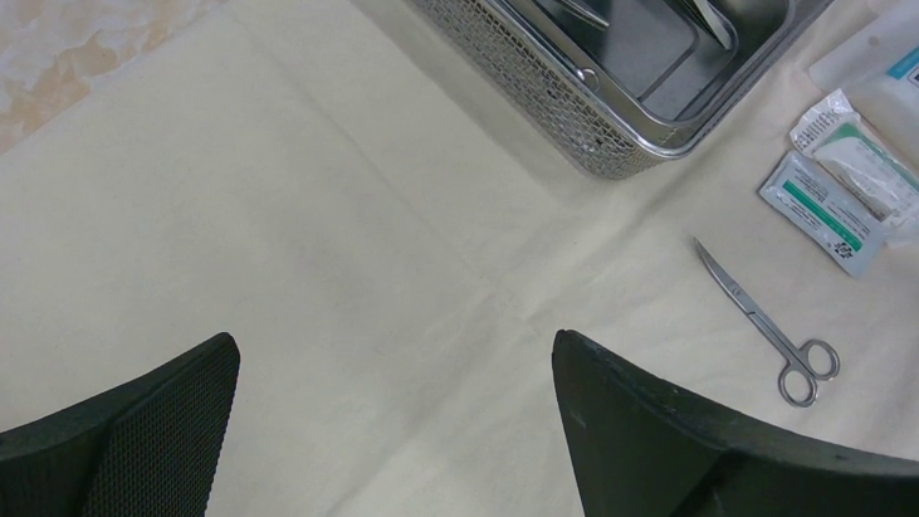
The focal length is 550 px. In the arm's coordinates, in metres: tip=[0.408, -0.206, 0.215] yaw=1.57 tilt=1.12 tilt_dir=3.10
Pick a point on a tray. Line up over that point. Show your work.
Tray: pixel (631, 35)
Spot straight below the gripper: (366, 382)
Error right in the image: about 0.191 m
Error up in the image: about 0.253 m
Image right, in the arm's axes = (cos(yaw), sin(yaw)) = (cos(1.57), sin(1.57)) = (0.001, 1.000)
Image up, in the arm's axes = (-sin(yaw), cos(yaw)) = (-1.000, 0.001)
Move = error right * image right + error up * image up = 0.191 * (0.001, 1.000) + 0.253 * (-1.000, 0.001) = (-0.253, 0.191) m
Goal = tip + move = (0.408, -0.206) + (-0.253, 0.191) = (0.155, -0.015) m
Distance to move = sqrt((-0.253)^2 + 0.191^2) = 0.317 m
Lined up before moving (within 0.02 m)? 0.317 >= 0.02, so no
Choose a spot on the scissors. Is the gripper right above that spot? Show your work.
Scissors: pixel (768, 326)
Spot straight below the gripper: (366, 382)
Error right in the image: about 0.279 m
Error up in the image: about 0.041 m
Image right, in the arm's axes = (cos(yaw), sin(yaw)) = (cos(1.57), sin(1.57)) = (0.001, 1.000)
Image up, in the arm's axes = (-sin(yaw), cos(yaw)) = (-1.000, 0.001)
Move = error right * image right + error up * image up = 0.279 * (0.001, 1.000) + 0.041 * (-1.000, 0.001) = (-0.041, 0.279) m
Goal = tip + move = (0.408, -0.206) + (-0.041, 0.279) = (0.367, 0.073) m
Distance to move = sqrt((-0.041)^2 + 0.279^2) = 0.282 m
Lined up (within 0.02 m)? 0.282 >= 0.02, so no
